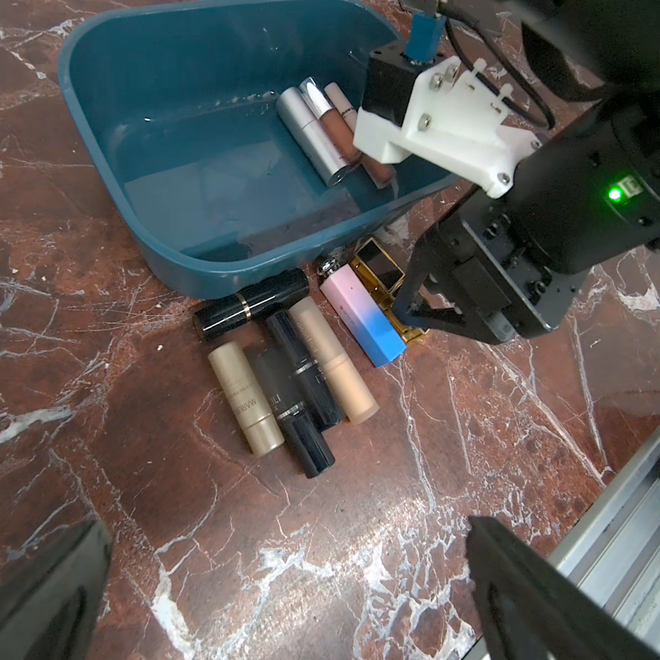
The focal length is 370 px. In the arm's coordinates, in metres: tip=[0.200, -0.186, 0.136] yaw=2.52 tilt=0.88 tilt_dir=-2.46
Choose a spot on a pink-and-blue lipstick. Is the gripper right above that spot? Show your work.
Pink-and-blue lipstick: pixel (362, 317)
Spot straight below the gripper: (216, 505)
Error right in the image ~ 0.089 m
Error up in the image ~ 0.109 m
Image right, in the arm's axes = (cos(yaw), sin(yaw)) = (cos(2.52), sin(2.52)) = (-0.813, 0.582)
Image up, in the arm's axes = (-sin(yaw), cos(yaw)) = (-0.582, -0.813)
Move = error right * image right + error up * image up = 0.089 * (-0.813, 0.582) + 0.109 * (-0.582, -0.813) = (-0.136, -0.037) m
Goal = tip + move = (0.200, -0.186) + (-0.136, -0.037) = (0.064, -0.223) m
Distance to move = sqrt((-0.136)**2 + (-0.037)**2) = 0.141 m
Lined up (within 0.02 m)? 0.141 >= 0.02, so no
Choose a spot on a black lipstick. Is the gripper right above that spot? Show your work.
Black lipstick: pixel (251, 305)
Spot straight below the gripper: (216, 505)
Error right in the image ~ 0.012 m
Error up in the image ~ 0.110 m
Image right, in the arm's axes = (cos(yaw), sin(yaw)) = (cos(2.52), sin(2.52)) = (-0.813, 0.582)
Image up, in the arm's axes = (-sin(yaw), cos(yaw)) = (-0.582, -0.813)
Move = error right * image right + error up * image up = 0.012 * (-0.813, 0.582) + 0.110 * (-0.582, -0.813) = (-0.074, -0.082) m
Goal = tip + move = (0.200, -0.186) + (-0.074, -0.082) = (0.126, -0.268) m
Distance to move = sqrt((-0.074)**2 + (-0.082)**2) = 0.110 m
Lined up (within 0.02 m)? 0.110 >= 0.02, so no
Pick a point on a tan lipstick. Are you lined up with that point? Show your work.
Tan lipstick: pixel (333, 361)
Spot straight below the gripper: (216, 505)
Error right in the image ~ 0.068 m
Error up in the image ~ 0.081 m
Image right, in the arm's axes = (cos(yaw), sin(yaw)) = (cos(2.52), sin(2.52)) = (-0.813, 0.582)
Image up, in the arm's axes = (-sin(yaw), cos(yaw)) = (-0.582, -0.813)
Move = error right * image right + error up * image up = 0.068 * (-0.813, 0.582) + 0.081 * (-0.582, -0.813) = (-0.102, -0.026) m
Goal = tip + move = (0.200, -0.186) + (-0.102, -0.026) = (0.098, -0.212) m
Distance to move = sqrt((-0.102)**2 + (-0.026)**2) = 0.105 m
Lined up (within 0.02 m)? 0.105 >= 0.02, so no
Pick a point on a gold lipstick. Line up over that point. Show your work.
Gold lipstick: pixel (379, 268)
Spot straight below the gripper: (216, 505)
Error right in the image ~ 0.108 m
Error up in the image ~ 0.150 m
Image right, in the arm's axes = (cos(yaw), sin(yaw)) = (cos(2.52), sin(2.52)) = (-0.813, 0.582)
Image up, in the arm's axes = (-sin(yaw), cos(yaw)) = (-0.582, -0.813)
Move = error right * image right + error up * image up = 0.108 * (-0.813, 0.582) + 0.150 * (-0.582, -0.813) = (-0.175, -0.059) m
Goal = tip + move = (0.200, -0.186) + (-0.175, -0.059) = (0.025, -0.245) m
Distance to move = sqrt((-0.175)**2 + (-0.059)**2) = 0.185 m
Lined up already (within 0.02 m)? 0.185 >= 0.02, so no
